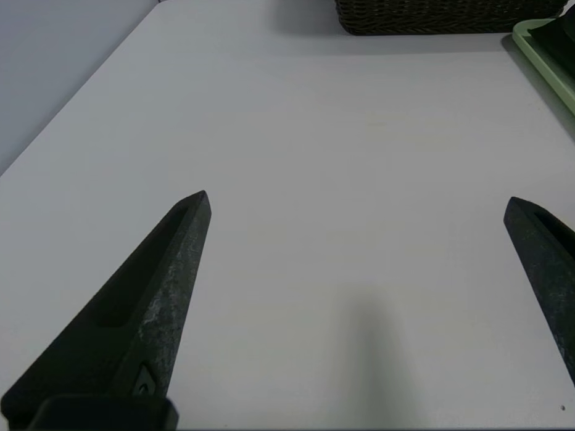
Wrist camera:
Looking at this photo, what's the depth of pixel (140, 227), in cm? Approximately 26.0 cm.
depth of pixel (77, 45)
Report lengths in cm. About 40.7 cm.
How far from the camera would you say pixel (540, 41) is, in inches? Looks like 14.5 in.
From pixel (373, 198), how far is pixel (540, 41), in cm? ~27.7 cm
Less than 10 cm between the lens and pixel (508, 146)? No
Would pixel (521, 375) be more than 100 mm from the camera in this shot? Yes
